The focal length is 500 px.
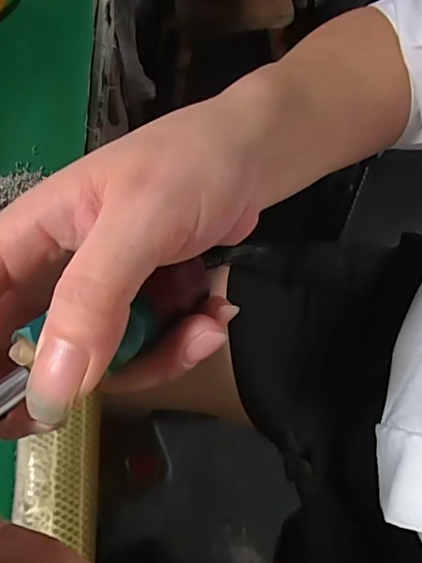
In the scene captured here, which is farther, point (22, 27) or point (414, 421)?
point (22, 27)

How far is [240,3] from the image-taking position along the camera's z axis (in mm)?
829

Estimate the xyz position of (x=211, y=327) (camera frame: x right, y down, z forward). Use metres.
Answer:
(0.000, 0.013, 0.158)

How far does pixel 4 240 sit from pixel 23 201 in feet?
0.046

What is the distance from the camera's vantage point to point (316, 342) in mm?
416

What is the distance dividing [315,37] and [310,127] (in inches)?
3.39

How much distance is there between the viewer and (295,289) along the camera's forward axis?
44.0cm

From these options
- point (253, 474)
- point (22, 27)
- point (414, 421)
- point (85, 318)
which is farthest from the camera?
point (253, 474)

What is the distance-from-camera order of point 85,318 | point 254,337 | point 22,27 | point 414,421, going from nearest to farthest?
point 85,318 → point 414,421 → point 22,27 → point 254,337

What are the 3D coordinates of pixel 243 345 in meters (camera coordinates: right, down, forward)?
(0.027, 0.051, 0.434)

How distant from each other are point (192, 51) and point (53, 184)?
2.819ft

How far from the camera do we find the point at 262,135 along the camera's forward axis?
0.174m

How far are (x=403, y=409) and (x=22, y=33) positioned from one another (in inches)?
14.17

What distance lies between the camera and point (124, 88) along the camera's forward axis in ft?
2.727

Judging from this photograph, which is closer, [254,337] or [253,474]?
[254,337]

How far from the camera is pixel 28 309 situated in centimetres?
17.0

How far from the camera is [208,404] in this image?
18.41 inches

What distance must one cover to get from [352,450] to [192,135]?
312 mm

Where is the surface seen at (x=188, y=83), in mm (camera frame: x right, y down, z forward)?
(-45, -403, 963)

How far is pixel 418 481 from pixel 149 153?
0.673ft

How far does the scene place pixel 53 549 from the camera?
0.141 meters

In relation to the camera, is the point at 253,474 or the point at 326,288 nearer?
the point at 326,288

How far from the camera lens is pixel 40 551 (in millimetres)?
139
